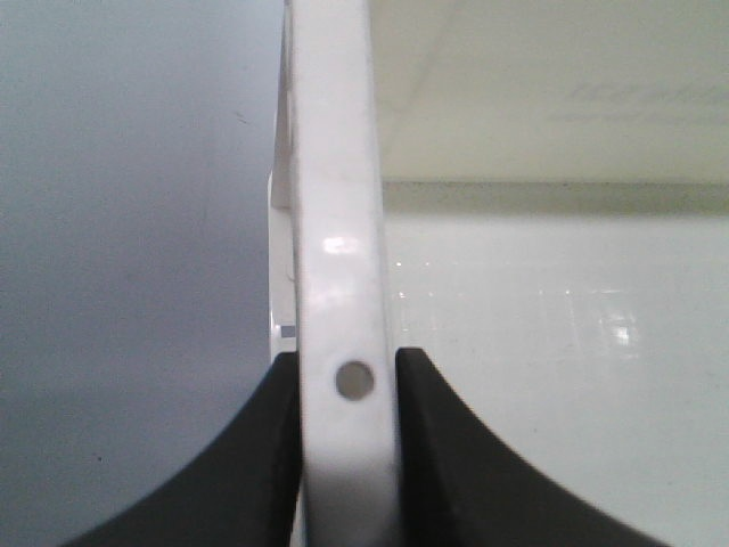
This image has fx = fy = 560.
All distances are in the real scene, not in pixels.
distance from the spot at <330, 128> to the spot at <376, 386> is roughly 0.049 meters
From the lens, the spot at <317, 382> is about 0.090 meters away.
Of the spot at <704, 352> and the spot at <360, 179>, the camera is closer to the spot at <360, 179>.
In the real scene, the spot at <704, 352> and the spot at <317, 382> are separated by 0.322 meters, point to point.
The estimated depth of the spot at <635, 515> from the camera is 0.315 meters.
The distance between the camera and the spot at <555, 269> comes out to 0.332 meters.
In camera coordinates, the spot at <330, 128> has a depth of 0.107 meters.
